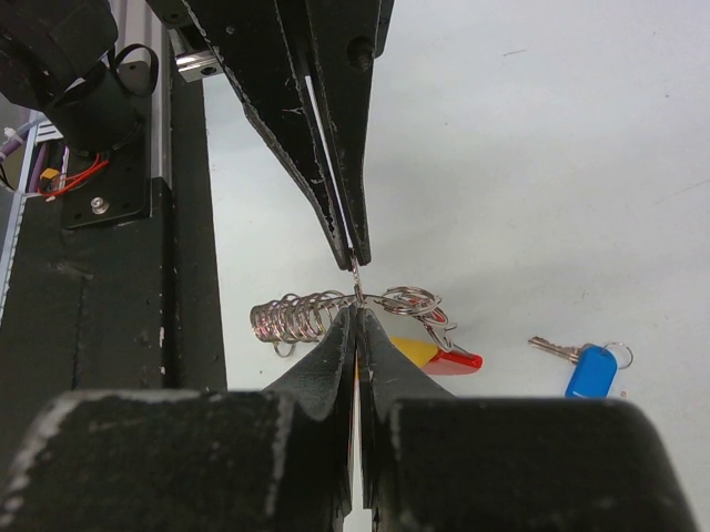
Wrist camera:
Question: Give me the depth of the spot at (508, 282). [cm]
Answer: It's 31.3 cm away.

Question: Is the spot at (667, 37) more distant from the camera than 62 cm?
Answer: Nope.

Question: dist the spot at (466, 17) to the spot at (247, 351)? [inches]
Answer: Roughly 16.4 in in a straight line.

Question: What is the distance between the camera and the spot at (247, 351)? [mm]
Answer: It's about 300 mm away.

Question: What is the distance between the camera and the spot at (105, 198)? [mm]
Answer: About 360 mm from the camera.

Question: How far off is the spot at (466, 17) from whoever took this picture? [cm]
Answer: Roughly 46.5 cm from the viewpoint.

